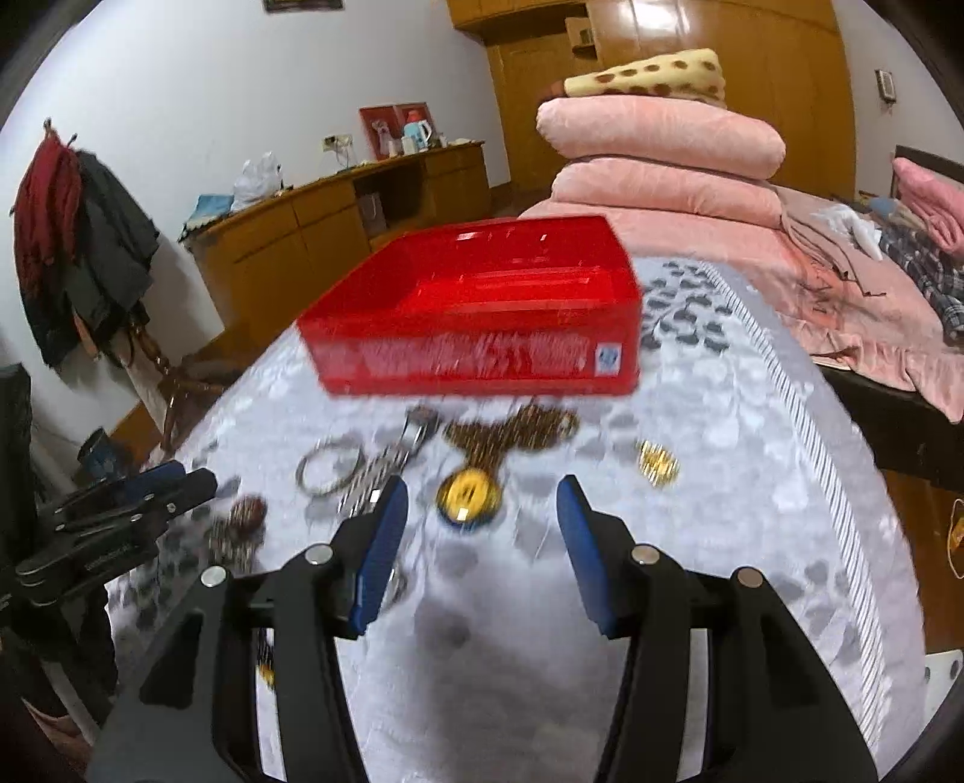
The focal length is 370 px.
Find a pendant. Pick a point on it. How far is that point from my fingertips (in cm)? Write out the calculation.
Where the fingertips would meet: pixel (486, 497), depth ≈ 12.9 cm
Pendant: pixel (470, 496), depth ≈ 18.5 cm
Forward = object depth - fingertip depth = 18.5 - 12.9 = 5.6 cm
Right of the fingertips ≈ -0.8 cm
Down from the fingertips ≈ 1.5 cm
Straight-line distance = sqrt(forward^2 + right^2 + down^2) = sqrt(5.6^2 + (-0.8)^2 + 1.5^2) = 5.9 cm
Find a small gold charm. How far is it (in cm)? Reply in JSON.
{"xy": [657, 463], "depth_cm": 18.3}
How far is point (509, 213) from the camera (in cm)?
278.5
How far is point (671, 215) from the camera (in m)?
0.74
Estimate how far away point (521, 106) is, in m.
3.01
